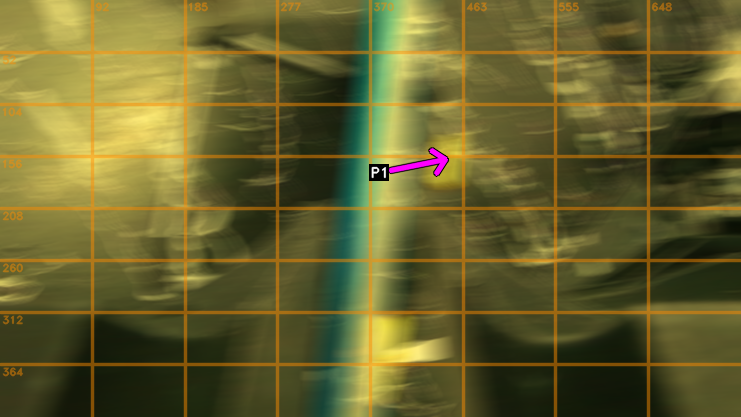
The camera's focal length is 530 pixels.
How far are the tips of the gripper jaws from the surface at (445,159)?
Roughly 25.5 centimetres.
